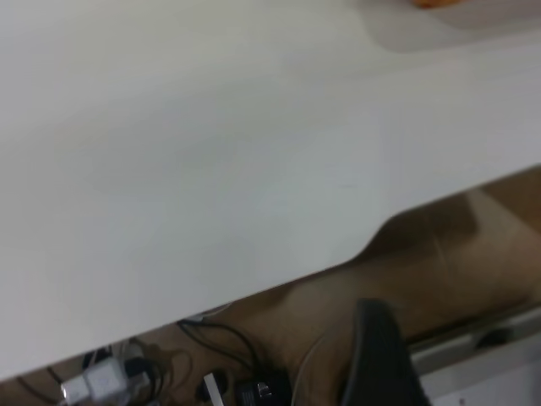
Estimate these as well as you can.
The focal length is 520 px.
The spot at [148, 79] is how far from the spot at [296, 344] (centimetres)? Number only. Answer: 96.1
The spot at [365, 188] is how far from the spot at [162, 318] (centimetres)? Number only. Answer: 20.9
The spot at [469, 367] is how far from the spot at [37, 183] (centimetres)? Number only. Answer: 97.5
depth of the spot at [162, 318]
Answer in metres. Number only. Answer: 0.443
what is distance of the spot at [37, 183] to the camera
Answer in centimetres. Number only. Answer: 46.1
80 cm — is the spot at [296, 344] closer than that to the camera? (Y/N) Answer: N.
